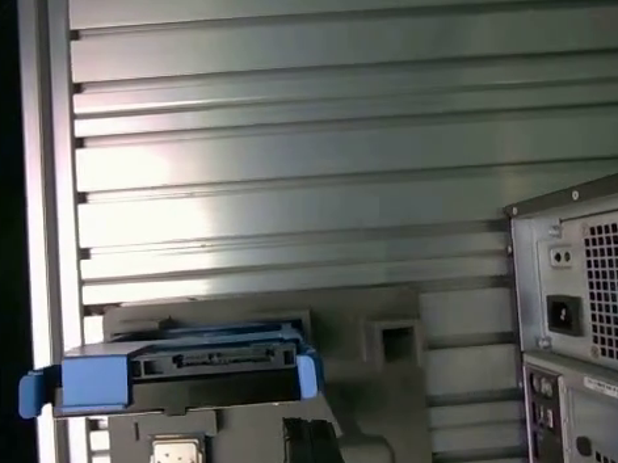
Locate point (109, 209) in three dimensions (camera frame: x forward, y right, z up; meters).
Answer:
(0.357, -0.140, 0.016)

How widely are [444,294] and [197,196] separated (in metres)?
0.187

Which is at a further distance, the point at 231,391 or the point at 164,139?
the point at 164,139

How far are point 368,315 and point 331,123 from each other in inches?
5.41

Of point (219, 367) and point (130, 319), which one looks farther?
point (130, 319)

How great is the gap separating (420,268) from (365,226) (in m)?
0.049

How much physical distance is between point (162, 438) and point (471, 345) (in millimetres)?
220

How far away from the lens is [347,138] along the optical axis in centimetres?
37.4

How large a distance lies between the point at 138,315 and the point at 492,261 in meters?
0.250

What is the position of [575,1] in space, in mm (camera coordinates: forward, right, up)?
(394, 194, 168)

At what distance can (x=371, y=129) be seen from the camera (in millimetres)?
375

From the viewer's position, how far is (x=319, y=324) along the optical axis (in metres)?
0.356

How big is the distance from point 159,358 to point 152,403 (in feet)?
0.058

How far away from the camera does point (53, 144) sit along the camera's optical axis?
359 mm

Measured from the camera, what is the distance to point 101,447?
34.2 cm

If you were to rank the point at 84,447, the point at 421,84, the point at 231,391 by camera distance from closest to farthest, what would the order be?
the point at 231,391
the point at 84,447
the point at 421,84

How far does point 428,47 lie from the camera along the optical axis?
38.3cm

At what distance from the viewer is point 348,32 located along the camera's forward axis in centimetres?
38.0

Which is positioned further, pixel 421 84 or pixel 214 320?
pixel 421 84

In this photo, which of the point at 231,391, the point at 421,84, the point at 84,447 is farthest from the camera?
the point at 421,84

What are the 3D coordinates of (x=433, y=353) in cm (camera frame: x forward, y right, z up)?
(36.5, 8.6, -8.5)

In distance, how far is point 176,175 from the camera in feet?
1.189

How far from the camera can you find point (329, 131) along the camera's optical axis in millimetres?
373
